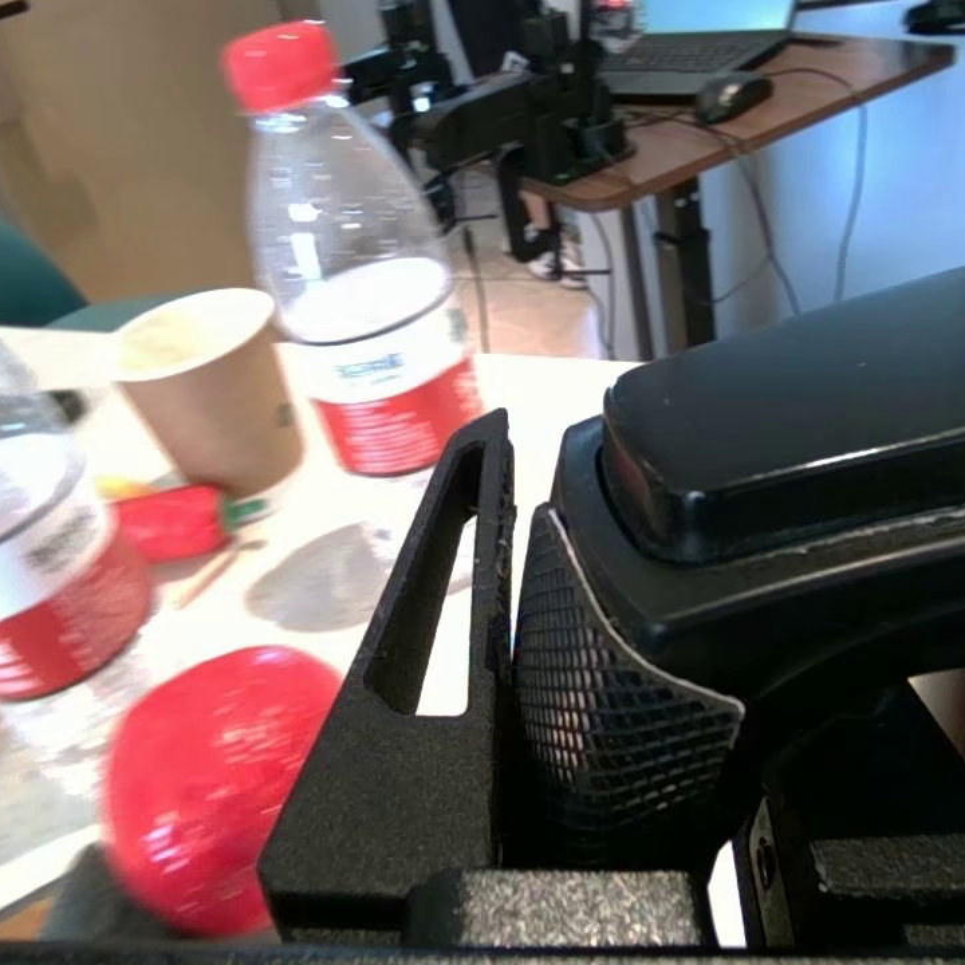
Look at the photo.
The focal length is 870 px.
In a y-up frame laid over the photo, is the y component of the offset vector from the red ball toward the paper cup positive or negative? positive
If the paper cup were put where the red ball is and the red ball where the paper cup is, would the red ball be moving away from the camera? yes
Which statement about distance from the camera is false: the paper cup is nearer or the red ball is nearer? the paper cup is nearer
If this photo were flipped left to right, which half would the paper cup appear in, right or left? right
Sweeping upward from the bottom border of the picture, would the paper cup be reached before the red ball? no
